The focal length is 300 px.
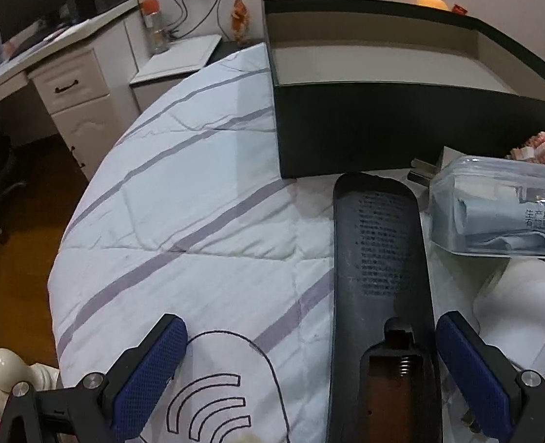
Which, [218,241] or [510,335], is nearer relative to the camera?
[510,335]

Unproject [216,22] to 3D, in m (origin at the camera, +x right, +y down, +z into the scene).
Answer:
(-0.276, -0.885, 1.119)

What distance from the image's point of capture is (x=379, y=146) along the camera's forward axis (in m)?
0.17

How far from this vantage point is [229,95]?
23.2 centimetres

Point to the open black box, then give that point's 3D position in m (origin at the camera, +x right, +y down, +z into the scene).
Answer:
[413,104], at (0.076, -0.066, 0.143)

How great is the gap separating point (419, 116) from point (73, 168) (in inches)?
67.66

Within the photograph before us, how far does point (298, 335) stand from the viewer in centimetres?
11.3

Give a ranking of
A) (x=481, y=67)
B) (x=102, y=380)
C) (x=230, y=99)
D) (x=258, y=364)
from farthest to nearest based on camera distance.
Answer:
(x=481, y=67)
(x=230, y=99)
(x=258, y=364)
(x=102, y=380)

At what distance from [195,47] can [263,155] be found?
1.18m

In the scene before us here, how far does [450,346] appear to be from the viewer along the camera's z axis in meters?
0.09

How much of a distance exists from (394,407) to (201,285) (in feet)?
0.31

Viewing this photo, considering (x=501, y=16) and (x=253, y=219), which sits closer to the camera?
(x=253, y=219)

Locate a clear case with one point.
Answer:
[530,211]

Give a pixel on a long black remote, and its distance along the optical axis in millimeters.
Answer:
(381, 299), 114 millimeters

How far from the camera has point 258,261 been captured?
0.444ft

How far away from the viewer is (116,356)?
0.11 metres

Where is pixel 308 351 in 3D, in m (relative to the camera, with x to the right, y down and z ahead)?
(0.013, 0.050, 0.108)

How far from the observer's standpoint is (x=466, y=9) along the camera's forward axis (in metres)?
0.95

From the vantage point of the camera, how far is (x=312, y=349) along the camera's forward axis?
0.11 metres

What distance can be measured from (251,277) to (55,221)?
1.45 meters
